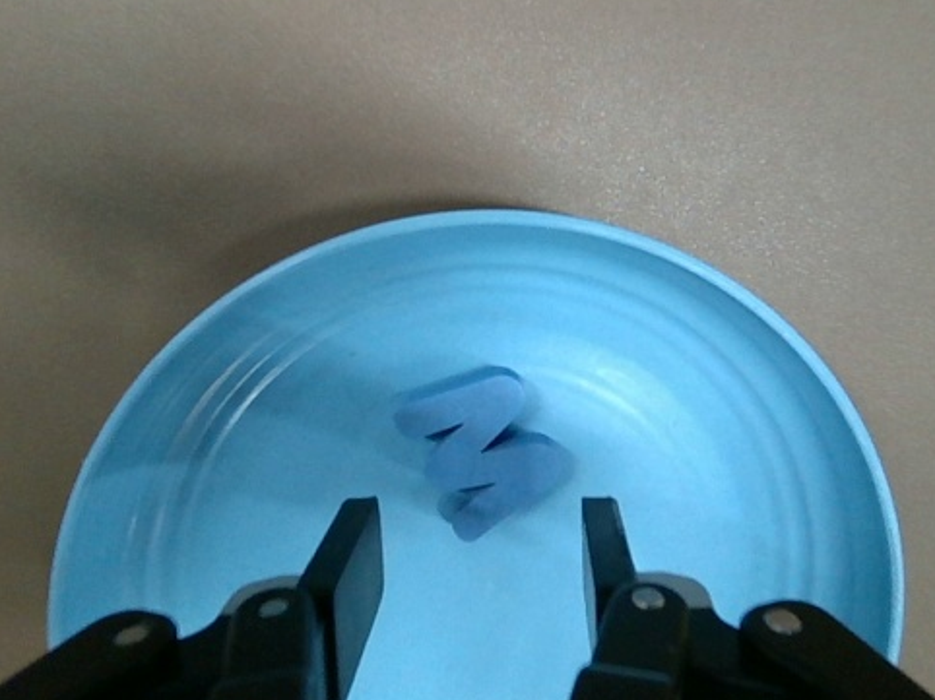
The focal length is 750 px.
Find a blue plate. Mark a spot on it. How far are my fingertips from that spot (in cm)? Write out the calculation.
Where the fingertips would meet: at (480, 534), depth ≈ 16.4 cm
Blue plate: at (695, 412), depth ≈ 18.7 cm
Ahead = object depth − fingertip depth = 18.7 − 16.4 = 2.3 cm
Right of the fingertips ≈ 5.2 cm
Down from the fingertips ≈ -2.2 cm
Straight-line distance = √(ahead² + right² + down²) = √(2.3² + 5.2² + (-2.2)²) = 6.1 cm
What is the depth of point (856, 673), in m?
0.096
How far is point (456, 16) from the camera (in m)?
0.179
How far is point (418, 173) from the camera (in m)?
0.183
